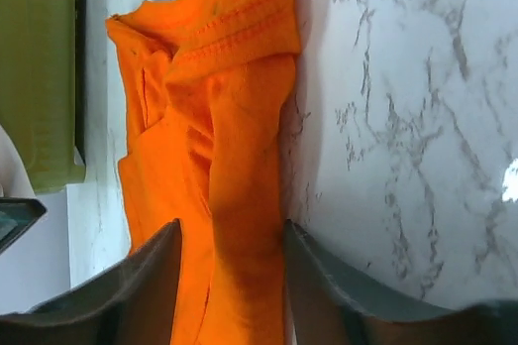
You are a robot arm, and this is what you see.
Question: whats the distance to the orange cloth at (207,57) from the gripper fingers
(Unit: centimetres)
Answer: 6.5 cm

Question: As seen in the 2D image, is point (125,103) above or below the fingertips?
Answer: above

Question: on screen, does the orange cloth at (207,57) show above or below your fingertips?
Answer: above

